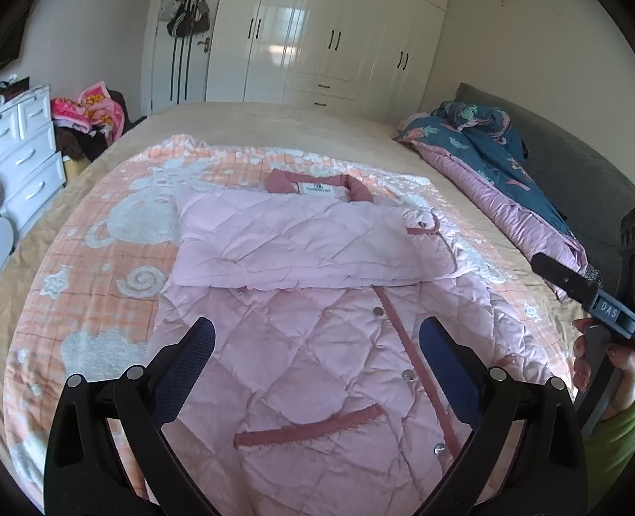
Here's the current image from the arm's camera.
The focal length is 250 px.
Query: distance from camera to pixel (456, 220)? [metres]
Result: Roughly 0.646m
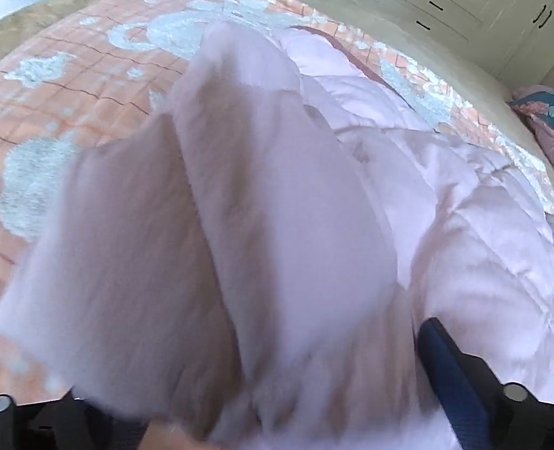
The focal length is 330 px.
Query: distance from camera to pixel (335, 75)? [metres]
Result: Roughly 0.225m
